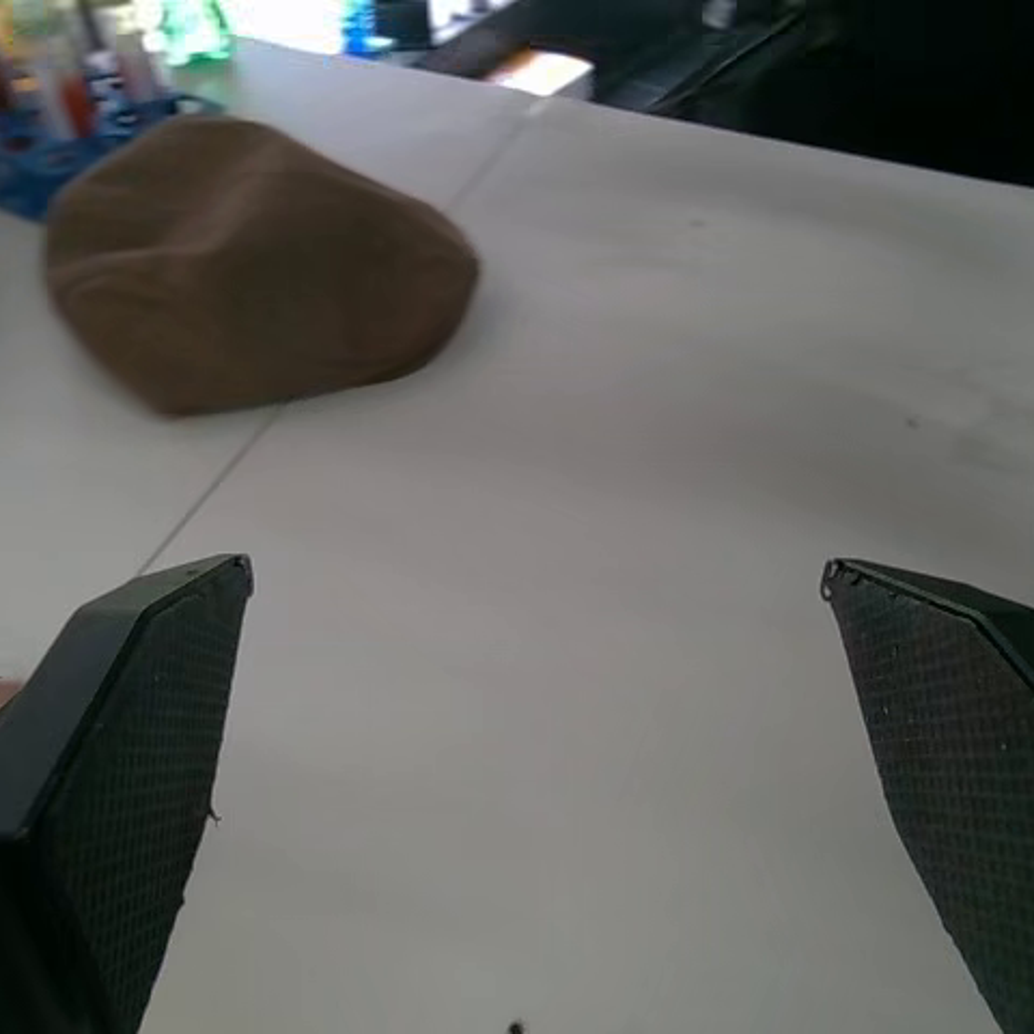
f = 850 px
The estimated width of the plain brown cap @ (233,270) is 22.2 cm.
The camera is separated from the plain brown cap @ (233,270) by 42.2 cm.
